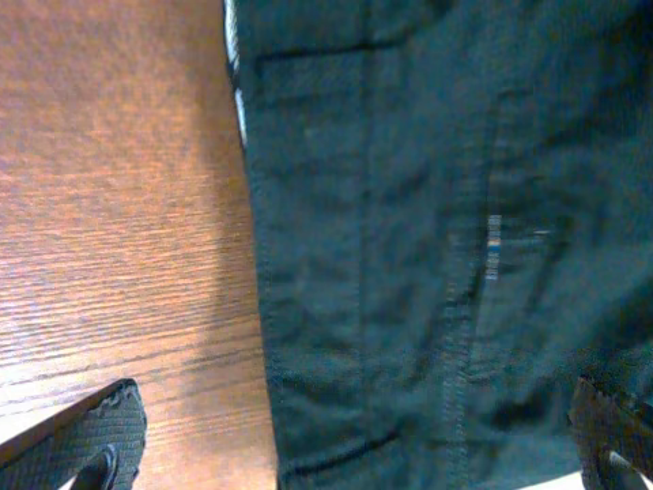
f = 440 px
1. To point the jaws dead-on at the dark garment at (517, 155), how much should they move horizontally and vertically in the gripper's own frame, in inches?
2.9in right, 0.8in up
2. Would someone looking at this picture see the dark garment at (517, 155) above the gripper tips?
yes
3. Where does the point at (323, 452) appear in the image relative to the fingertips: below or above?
below
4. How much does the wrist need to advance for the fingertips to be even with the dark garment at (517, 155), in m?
0.129m
